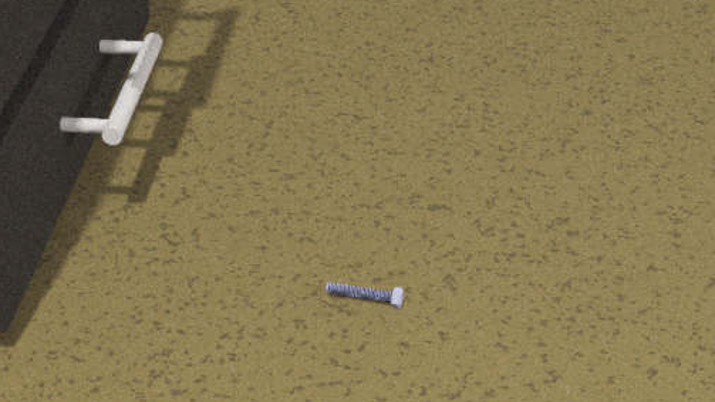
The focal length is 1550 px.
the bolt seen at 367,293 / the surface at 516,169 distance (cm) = 16
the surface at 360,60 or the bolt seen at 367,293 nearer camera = bolt seen at 367,293
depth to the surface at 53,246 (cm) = 85
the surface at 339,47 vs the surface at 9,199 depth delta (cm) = 29
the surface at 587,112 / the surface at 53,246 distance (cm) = 35
